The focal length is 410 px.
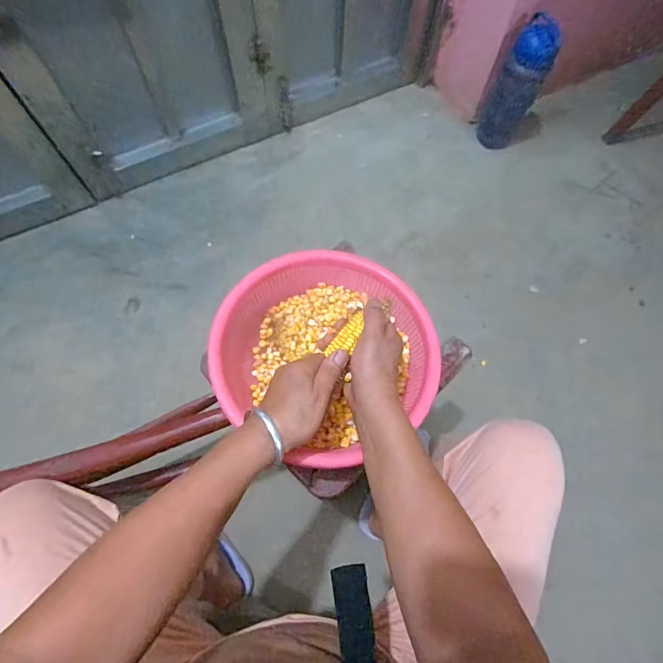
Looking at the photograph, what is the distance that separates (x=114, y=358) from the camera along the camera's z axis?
95.8 centimetres

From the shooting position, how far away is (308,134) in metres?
1.232

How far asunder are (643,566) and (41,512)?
111.0 cm

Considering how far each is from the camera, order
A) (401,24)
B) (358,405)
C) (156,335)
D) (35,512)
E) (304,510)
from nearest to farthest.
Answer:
(358,405)
(35,512)
(304,510)
(156,335)
(401,24)

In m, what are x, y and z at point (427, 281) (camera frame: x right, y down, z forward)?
(0.255, -0.132, 1.073)

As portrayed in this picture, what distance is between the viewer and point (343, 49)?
1.108 meters

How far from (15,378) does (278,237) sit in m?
0.692

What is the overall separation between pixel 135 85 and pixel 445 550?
1.129 m

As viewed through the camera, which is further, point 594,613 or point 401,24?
point 401,24

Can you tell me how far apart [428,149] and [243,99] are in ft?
1.732

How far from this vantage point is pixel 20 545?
0.442 m

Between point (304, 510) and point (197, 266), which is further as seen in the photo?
point (197, 266)

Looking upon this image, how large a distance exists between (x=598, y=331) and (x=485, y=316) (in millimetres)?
284

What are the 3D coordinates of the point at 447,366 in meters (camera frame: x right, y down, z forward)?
(0.170, 0.051, 0.591)

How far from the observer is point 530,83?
1.029 m

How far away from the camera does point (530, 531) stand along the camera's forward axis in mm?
433

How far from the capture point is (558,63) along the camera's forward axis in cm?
127.0

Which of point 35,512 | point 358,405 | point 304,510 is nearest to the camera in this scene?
point 358,405

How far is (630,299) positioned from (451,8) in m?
0.905

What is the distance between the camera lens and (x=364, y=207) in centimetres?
113.8

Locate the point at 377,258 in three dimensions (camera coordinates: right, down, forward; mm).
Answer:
(122, -192, 1075)

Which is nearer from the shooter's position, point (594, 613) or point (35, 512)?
point (35, 512)

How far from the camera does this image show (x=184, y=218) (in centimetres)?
110.9
